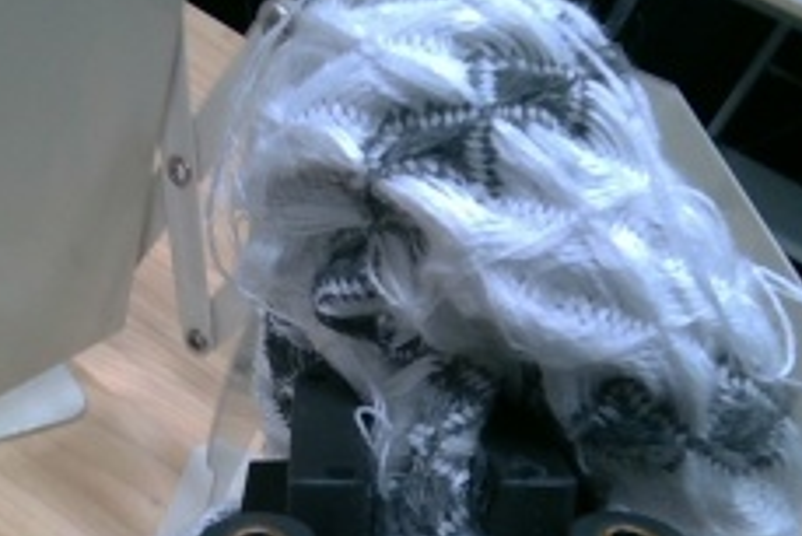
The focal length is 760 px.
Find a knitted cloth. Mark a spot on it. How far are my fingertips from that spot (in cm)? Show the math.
Where the fingertips would meet: pixel (395, 408), depth ≈ 11.2 cm
Knitted cloth: pixel (488, 260), depth ≈ 7.6 cm
Ahead = object depth - fingertip depth = 7.6 - 11.2 = -3.6 cm
Right of the fingertips ≈ 0.6 cm
Down from the fingertips ≈ -1.7 cm
Distance = √(ahead² + right² + down²) = √((-3.6)² + 0.6² + (-1.7)²) = 4.0 cm
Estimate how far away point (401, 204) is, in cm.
7.8
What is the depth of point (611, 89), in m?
0.082
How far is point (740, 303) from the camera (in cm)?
8.1
